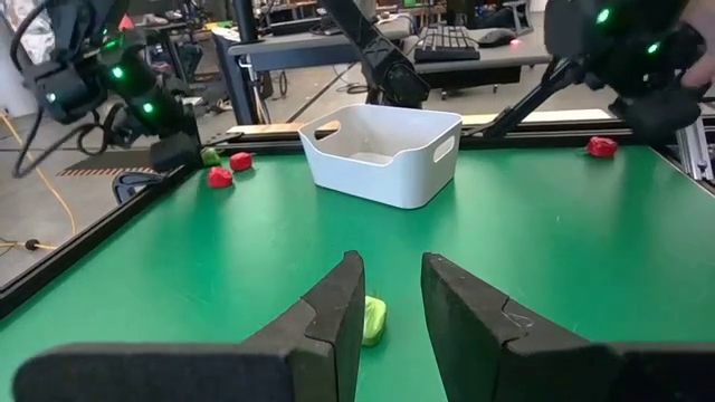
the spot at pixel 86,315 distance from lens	0.346 metres.
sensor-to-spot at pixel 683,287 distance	0.299 metres.
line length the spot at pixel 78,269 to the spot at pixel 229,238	0.175 metres.
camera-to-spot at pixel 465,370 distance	0.073 metres.
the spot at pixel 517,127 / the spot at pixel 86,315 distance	0.621 metres.
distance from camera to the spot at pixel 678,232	0.358 metres.
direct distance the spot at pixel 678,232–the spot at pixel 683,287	0.087 metres.
